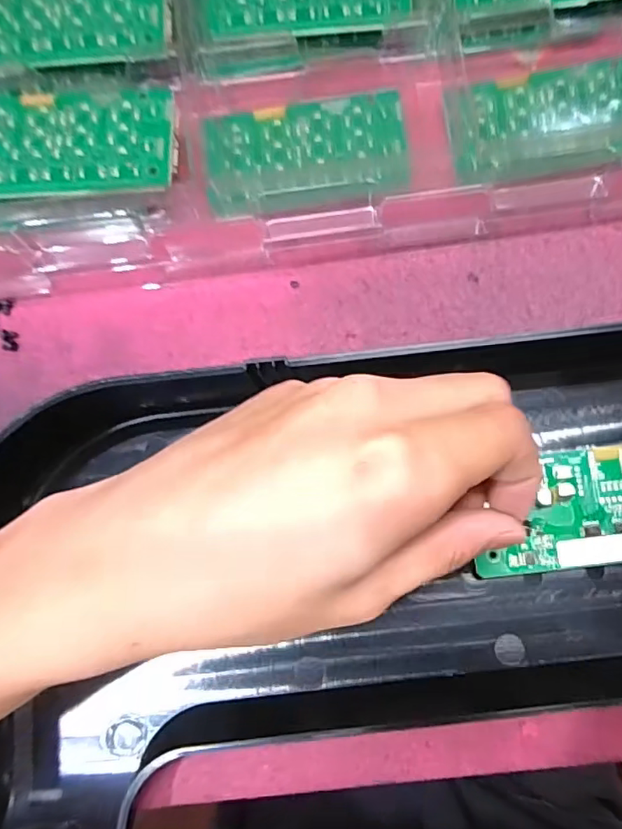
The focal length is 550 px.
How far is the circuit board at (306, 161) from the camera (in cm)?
25.5
